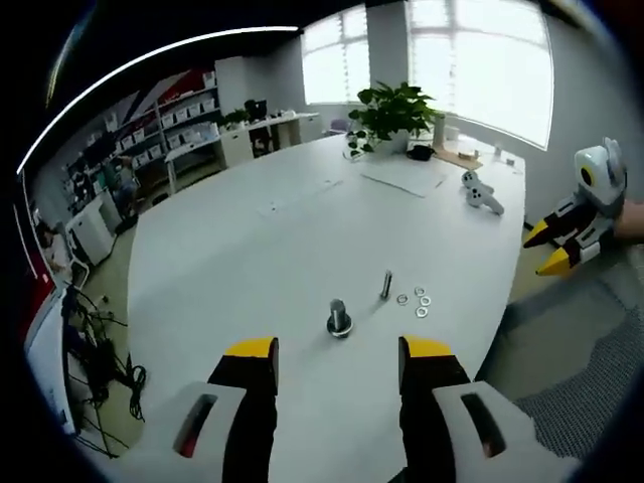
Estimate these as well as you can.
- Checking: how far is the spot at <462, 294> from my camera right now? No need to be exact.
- I'd estimate 32 cm.
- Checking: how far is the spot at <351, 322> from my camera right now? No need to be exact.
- I'd estimate 29 cm.
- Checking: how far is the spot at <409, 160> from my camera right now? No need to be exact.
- I'd estimate 85 cm.
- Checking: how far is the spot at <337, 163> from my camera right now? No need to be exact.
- I'd estimate 84 cm.
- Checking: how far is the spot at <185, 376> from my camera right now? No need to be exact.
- I'd estimate 22 cm.
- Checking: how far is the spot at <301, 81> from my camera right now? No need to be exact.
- I'd estimate 337 cm.
